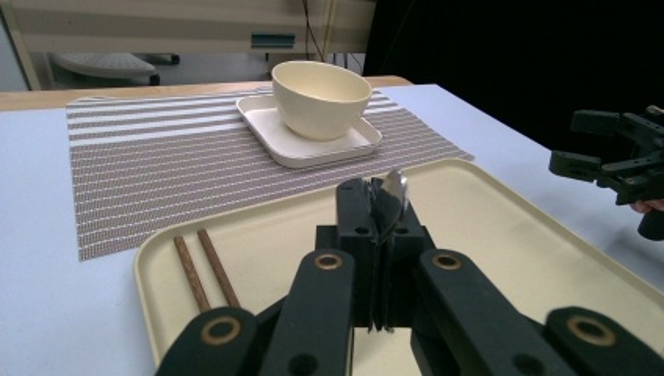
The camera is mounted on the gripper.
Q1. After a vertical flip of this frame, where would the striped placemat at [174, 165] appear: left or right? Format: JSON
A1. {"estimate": "left"}

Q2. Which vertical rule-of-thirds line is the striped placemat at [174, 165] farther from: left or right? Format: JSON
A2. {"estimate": "right"}

